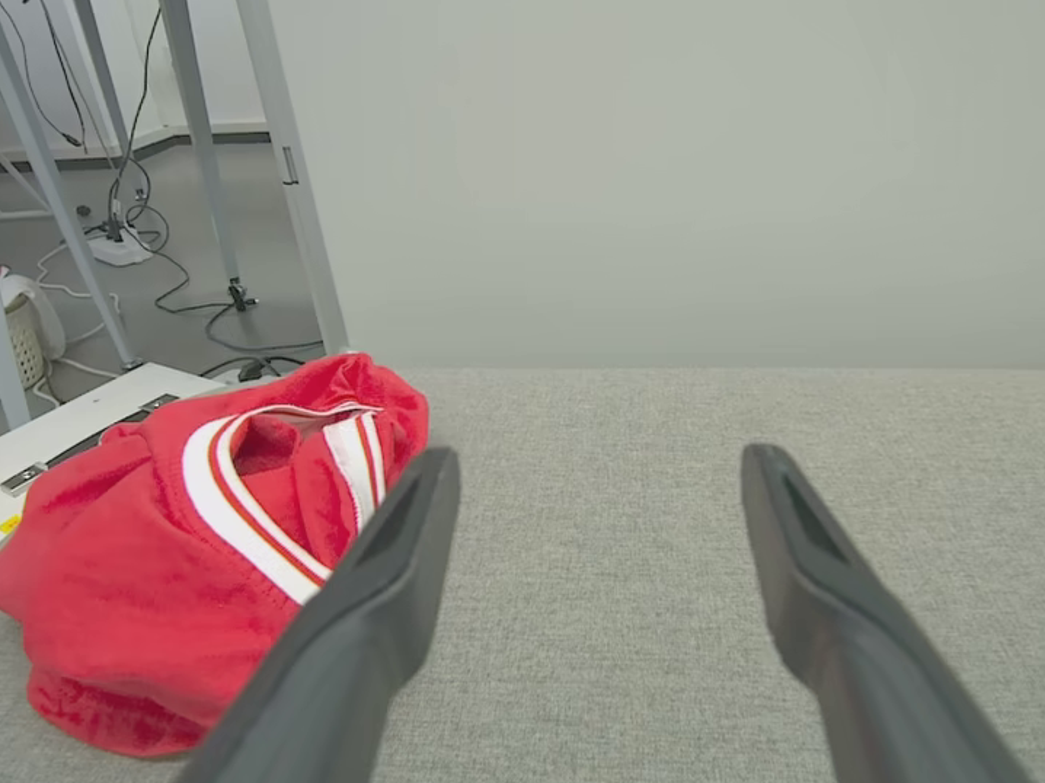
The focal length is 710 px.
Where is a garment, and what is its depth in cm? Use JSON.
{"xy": [188, 529], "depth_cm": 22.9}
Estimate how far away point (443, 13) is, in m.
0.534
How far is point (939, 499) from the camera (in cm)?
30.9
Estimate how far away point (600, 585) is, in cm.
27.5
